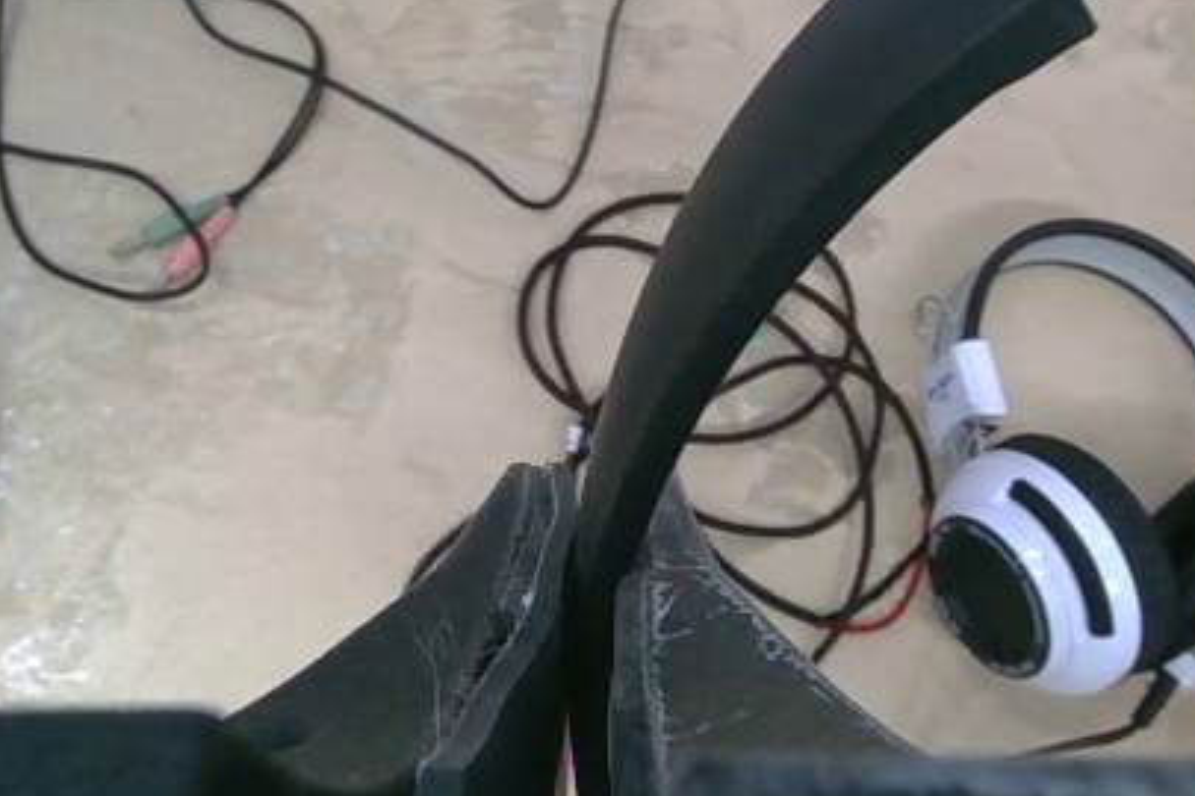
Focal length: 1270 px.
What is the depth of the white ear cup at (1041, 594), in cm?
45.9
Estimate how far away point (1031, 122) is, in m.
0.62
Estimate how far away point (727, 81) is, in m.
0.57
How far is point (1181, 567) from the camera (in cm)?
49.7
